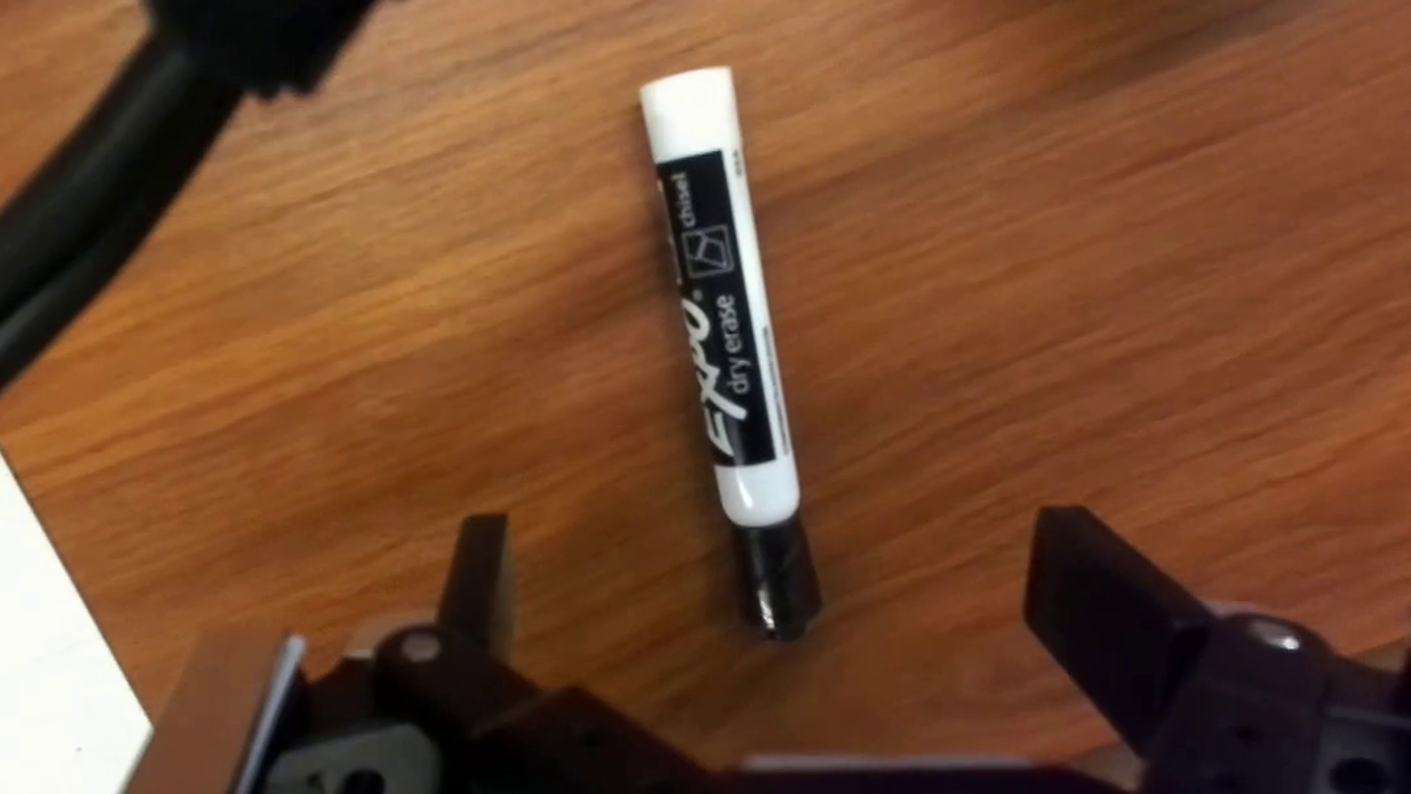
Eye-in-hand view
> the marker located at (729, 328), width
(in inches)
I'd estimate 0.7 in.
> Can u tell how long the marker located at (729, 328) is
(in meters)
0.119 m or so.
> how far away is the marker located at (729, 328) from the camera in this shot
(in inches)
Maybe 7.6 in.
